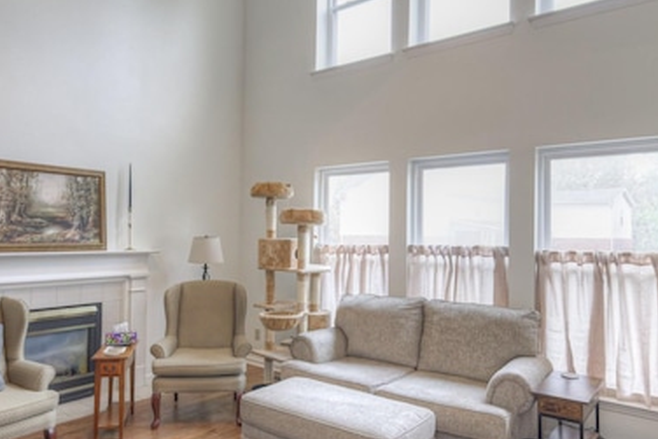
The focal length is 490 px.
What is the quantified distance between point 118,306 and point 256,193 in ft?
4.94

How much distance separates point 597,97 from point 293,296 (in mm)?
3085

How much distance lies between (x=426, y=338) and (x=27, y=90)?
3476mm

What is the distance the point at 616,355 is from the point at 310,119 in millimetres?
3124

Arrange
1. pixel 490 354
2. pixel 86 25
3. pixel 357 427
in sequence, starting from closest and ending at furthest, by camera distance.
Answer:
1. pixel 357 427
2. pixel 490 354
3. pixel 86 25

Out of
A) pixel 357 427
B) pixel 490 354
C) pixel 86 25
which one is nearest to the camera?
pixel 357 427

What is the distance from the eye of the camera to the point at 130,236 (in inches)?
165

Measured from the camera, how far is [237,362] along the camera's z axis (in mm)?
3653

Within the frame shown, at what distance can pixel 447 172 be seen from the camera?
3.98 meters

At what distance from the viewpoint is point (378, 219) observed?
4367mm

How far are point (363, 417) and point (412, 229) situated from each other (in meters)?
1.93

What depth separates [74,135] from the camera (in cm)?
387

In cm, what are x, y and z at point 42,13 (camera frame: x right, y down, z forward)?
(-218, -157, 369)

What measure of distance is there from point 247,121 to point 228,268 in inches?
62.0

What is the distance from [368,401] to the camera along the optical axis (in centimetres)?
276

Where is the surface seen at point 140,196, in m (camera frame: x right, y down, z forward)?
(-1.68, -0.20, 4.31)

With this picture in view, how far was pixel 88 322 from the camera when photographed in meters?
3.88

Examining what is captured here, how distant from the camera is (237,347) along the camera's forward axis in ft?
12.5

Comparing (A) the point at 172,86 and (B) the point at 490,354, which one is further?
(A) the point at 172,86

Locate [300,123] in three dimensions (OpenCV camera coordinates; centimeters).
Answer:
(-29, -93, 476)

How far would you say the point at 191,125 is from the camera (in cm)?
473

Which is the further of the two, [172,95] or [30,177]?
[172,95]

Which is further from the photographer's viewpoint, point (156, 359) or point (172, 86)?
point (172, 86)
